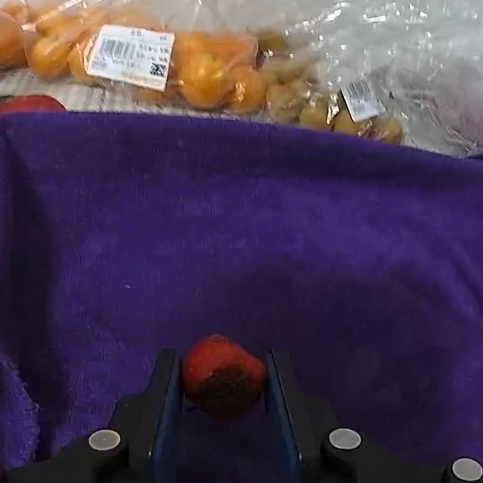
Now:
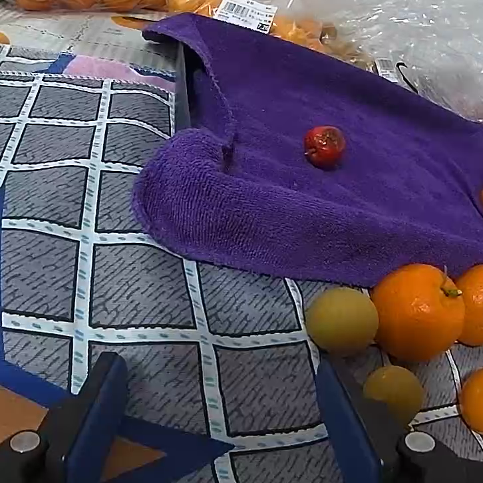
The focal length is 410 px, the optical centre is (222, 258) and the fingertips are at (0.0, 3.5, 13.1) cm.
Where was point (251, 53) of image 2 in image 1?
[111, 156]
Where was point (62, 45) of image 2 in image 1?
out of view
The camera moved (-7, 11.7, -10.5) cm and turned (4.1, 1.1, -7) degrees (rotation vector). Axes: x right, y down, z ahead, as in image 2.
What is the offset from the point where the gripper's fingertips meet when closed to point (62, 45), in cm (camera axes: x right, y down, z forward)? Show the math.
In image 1: out of view, so can't triangulate
Estimated depth ≈ 25.0 cm
Right of the camera ≈ -11.6 cm
Down from the camera ≈ -15.4 cm
From the fingertips = (right, down, depth) - fingertips = (-11.6, -15.4, 25.0) - (0.0, 3.5, 13.1) = (-11.6, -18.9, 11.9) cm
Between the fingers? no
